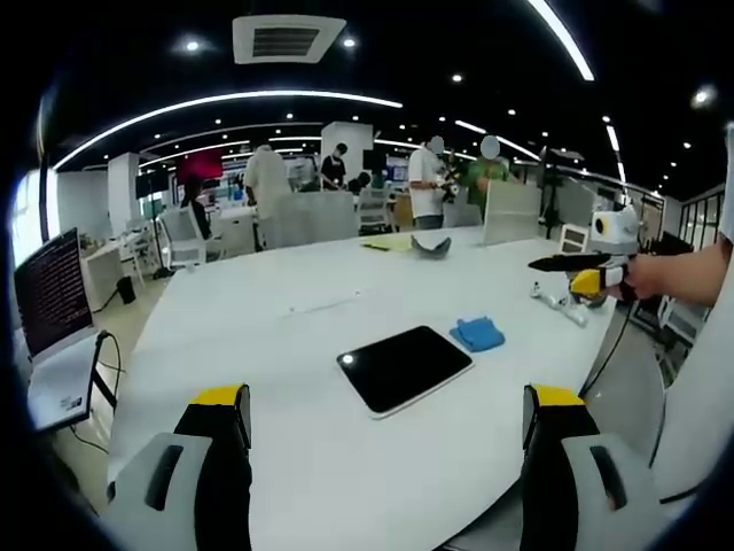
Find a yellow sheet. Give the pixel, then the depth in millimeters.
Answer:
(390, 242), 1218 millimeters

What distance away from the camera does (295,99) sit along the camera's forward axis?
3675mm

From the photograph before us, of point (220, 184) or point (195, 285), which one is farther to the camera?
point (220, 184)

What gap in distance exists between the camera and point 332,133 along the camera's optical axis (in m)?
5.274

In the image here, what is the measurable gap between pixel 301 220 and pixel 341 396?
40.01 inches

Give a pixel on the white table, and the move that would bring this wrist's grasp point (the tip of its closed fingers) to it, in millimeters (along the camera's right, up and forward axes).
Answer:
[298,346], offset (-175, -87, 360)

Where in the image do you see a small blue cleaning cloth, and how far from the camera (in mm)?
[478,334], 510 mm

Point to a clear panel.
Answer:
(509, 212)

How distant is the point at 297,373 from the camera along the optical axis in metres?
0.412

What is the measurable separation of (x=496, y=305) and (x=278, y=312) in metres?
0.613

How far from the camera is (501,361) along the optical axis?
447mm

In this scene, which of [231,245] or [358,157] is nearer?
[231,245]

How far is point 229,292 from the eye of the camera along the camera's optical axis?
0.692 m

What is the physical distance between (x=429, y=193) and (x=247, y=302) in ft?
5.162

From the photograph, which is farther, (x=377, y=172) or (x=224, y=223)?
(x=377, y=172)

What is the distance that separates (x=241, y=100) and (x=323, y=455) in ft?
17.620

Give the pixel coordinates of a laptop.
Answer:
(52,293)

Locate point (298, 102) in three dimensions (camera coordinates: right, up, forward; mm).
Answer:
(-1756, 3762, 3879)

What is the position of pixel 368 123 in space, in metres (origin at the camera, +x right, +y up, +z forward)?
(-0.347, 4.096, 5.345)

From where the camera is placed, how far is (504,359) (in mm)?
450

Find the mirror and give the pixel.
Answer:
(404, 367)

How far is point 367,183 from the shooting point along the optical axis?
3957mm

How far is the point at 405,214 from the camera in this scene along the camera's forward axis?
16.184 ft
